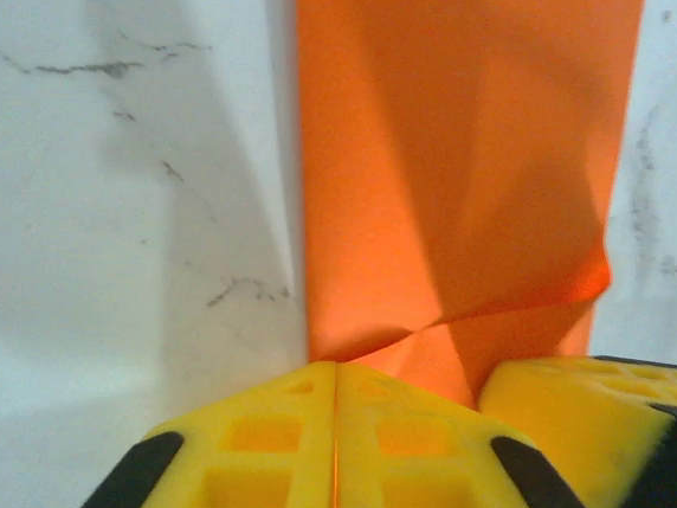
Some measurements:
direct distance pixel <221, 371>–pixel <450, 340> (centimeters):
5.6
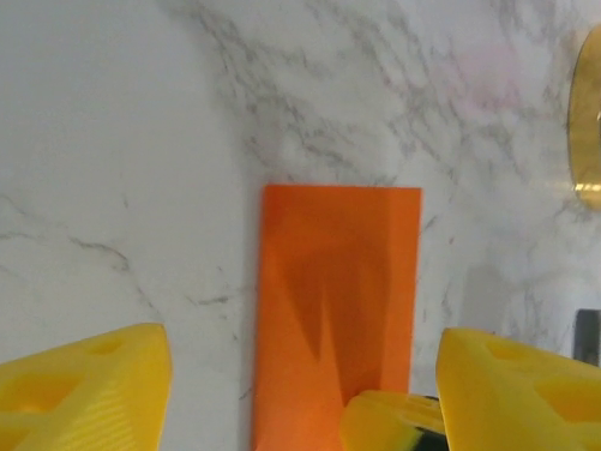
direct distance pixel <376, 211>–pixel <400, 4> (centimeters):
9.4
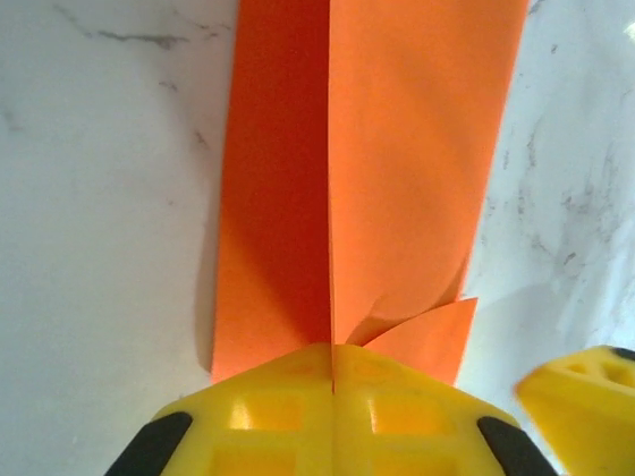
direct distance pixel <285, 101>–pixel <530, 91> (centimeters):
10.6
